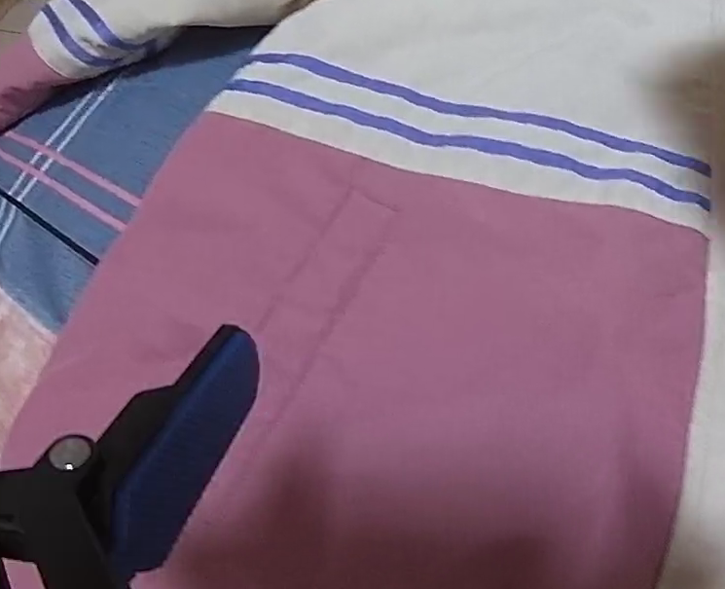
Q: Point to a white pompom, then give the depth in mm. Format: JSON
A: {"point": null, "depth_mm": null}
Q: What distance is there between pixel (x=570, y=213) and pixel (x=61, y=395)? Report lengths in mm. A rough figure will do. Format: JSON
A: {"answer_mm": 215}
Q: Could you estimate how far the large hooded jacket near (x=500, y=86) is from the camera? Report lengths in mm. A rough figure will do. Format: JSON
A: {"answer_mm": 260}
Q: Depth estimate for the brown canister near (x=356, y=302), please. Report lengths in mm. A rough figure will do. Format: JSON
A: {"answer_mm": null}
